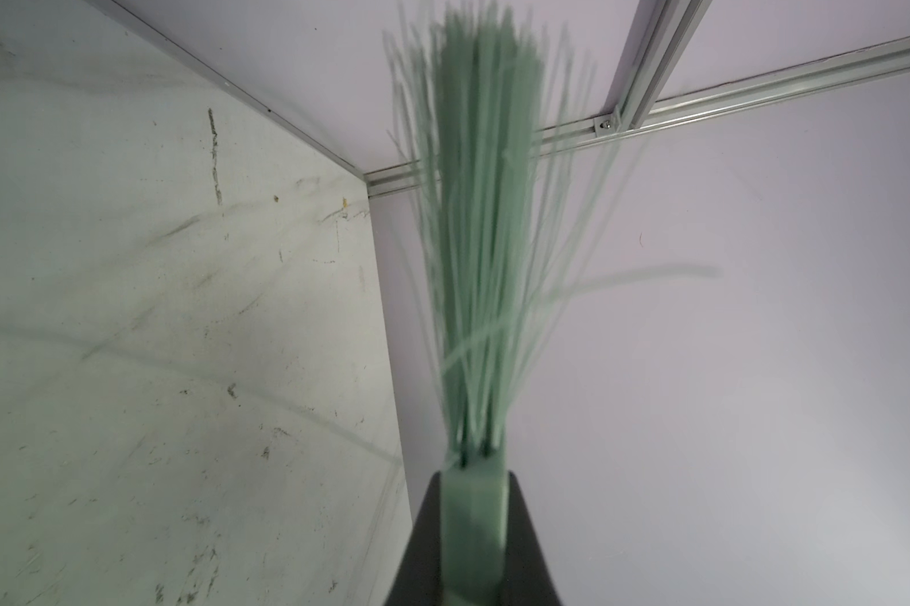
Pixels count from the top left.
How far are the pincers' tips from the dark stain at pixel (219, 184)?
Roughly 30.2 cm.

